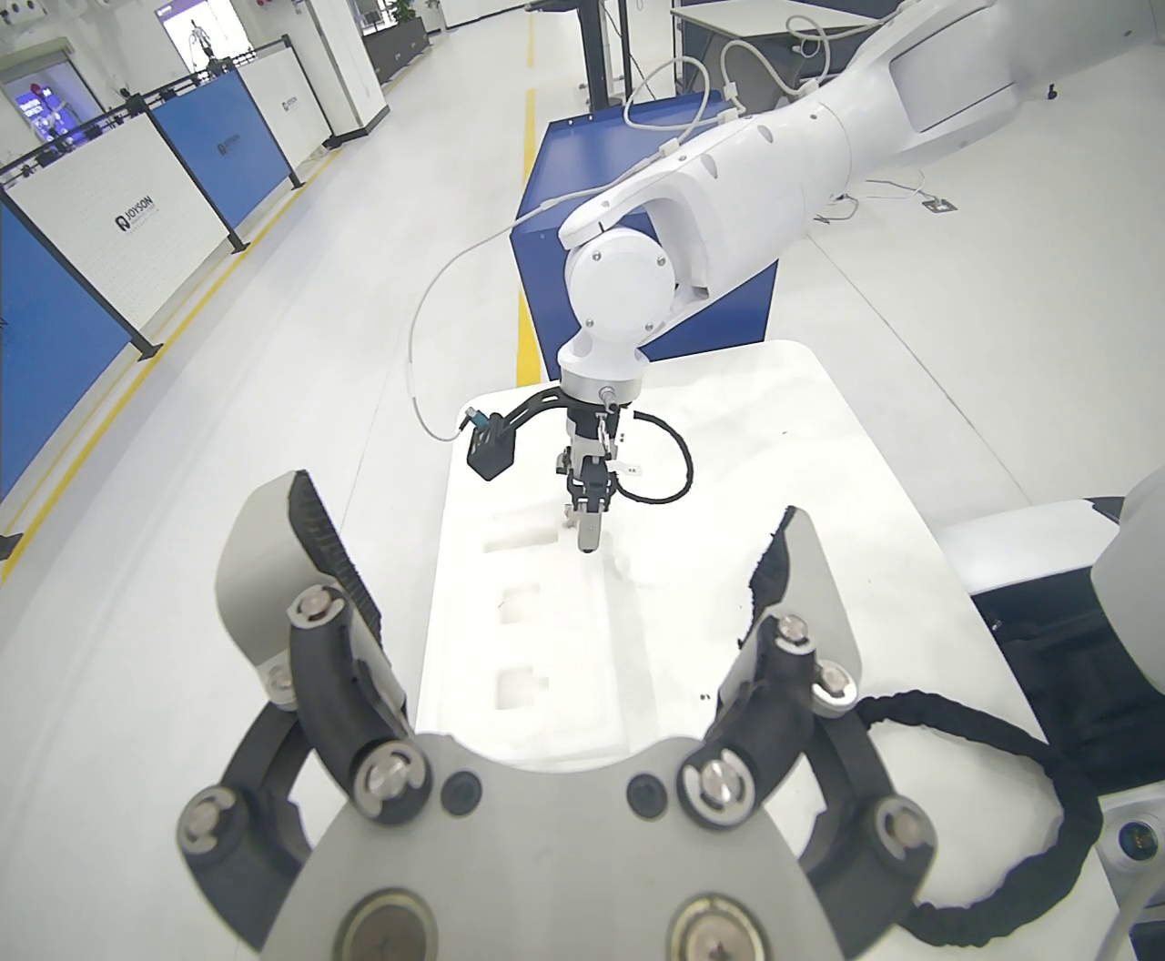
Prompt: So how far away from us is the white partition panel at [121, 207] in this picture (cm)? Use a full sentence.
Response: The distance between the lens and the white partition panel at [121, 207] is 252.6 centimeters.

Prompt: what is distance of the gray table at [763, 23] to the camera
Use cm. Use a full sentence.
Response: The distance from the camera to the gray table at [763, 23] is 169.2 centimeters.

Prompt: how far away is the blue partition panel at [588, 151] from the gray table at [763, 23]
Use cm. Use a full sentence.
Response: In the real scene, the gray table at [763, 23] and the blue partition panel at [588, 151] are separated by 174.1 centimeters, point to point.

